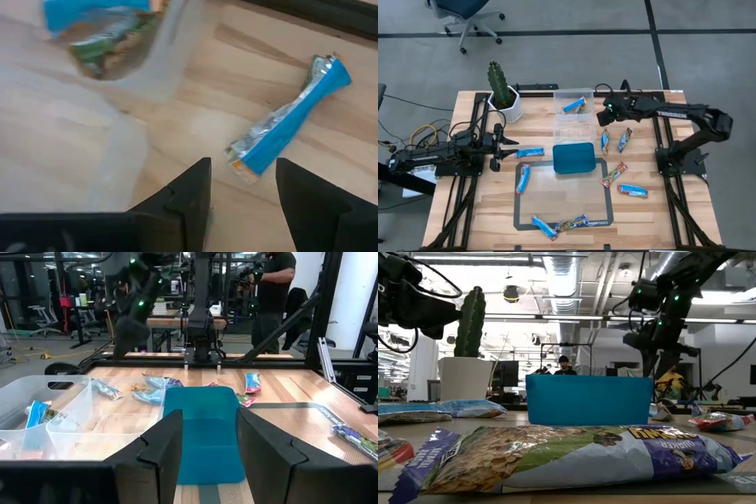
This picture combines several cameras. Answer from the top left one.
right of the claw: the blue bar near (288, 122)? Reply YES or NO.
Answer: YES
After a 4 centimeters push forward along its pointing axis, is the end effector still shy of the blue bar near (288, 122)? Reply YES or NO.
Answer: YES
